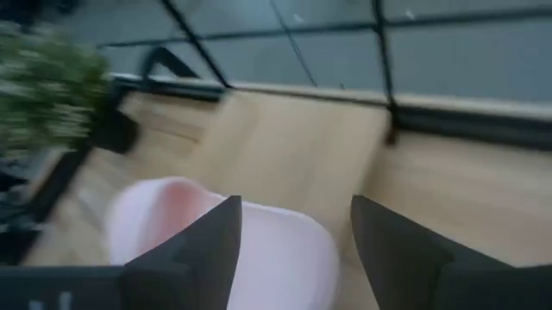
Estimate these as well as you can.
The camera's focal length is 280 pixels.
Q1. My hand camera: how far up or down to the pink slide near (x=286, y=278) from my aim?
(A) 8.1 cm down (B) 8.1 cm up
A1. (A) 8.1 cm down

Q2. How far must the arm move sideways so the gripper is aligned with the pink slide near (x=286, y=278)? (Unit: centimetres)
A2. 0.2 cm to the left

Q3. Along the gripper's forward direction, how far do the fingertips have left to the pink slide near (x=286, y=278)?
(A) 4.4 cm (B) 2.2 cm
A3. (A) 4.4 cm

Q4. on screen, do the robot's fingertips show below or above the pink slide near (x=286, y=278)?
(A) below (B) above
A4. (B) above

